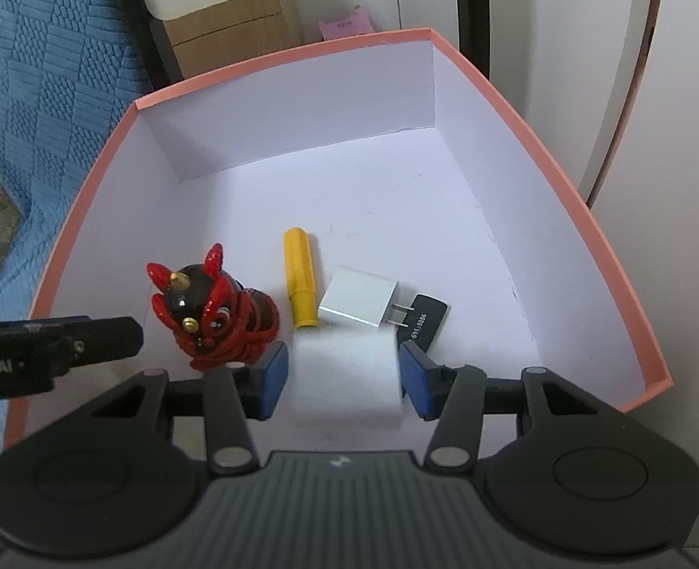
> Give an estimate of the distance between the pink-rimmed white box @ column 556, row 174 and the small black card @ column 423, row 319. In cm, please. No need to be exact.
Roughly 12 centimeters.
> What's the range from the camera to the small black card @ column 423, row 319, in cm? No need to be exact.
It's 24 centimeters away.
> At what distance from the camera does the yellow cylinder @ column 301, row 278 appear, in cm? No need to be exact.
Approximately 26 centimeters.
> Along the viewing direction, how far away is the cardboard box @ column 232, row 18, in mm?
Looks like 597 millimeters.
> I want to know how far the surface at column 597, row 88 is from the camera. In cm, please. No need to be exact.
Roughly 22 centimeters.
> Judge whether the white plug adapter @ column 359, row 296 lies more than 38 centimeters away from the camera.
No.
